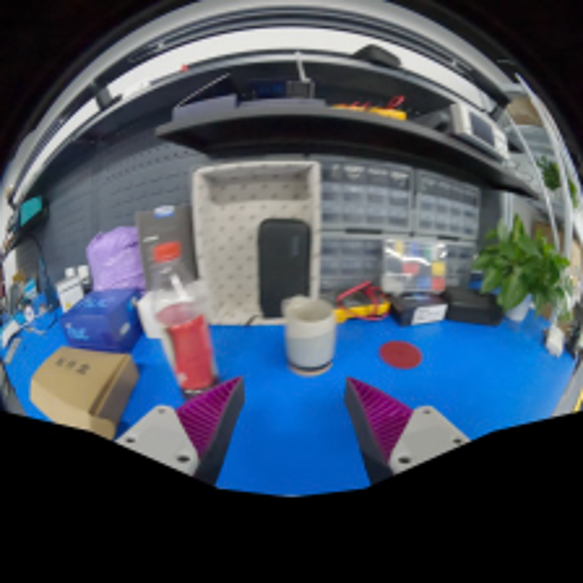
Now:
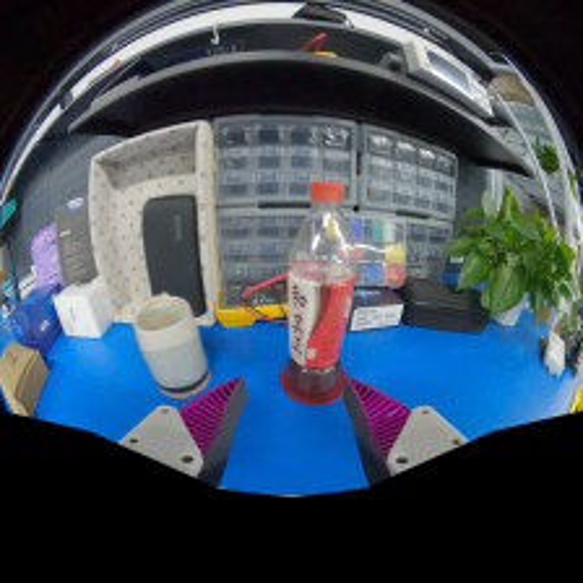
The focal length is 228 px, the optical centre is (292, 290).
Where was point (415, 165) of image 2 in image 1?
[450, 199]
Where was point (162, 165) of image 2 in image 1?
[265, 189]
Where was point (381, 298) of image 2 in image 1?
[430, 300]
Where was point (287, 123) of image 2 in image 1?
[365, 166]
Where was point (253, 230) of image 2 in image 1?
[338, 249]
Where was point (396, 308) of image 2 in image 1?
[442, 307]
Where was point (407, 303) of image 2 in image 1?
[449, 304]
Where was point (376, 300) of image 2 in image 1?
[427, 302]
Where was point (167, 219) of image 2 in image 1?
[285, 239]
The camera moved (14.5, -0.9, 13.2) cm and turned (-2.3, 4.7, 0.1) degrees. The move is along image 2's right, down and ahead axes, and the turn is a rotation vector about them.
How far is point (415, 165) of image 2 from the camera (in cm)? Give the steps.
Match in image 1: (450, 199)
Lens distortion: too large to triangulate
Depth by eye ≈ 38.2 cm
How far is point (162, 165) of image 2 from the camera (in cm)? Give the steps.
Match in image 1: (265, 189)
Lens distortion: too large to triangulate
Depth by eye ≈ 32.7 cm
